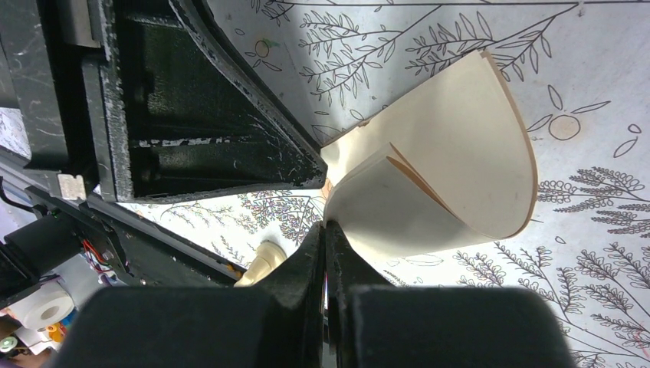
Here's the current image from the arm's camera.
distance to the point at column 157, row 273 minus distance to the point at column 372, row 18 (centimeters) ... 25.4
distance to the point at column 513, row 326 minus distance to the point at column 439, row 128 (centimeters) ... -9.9
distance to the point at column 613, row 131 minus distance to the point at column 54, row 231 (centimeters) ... -30.0
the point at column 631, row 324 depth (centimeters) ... 13.8
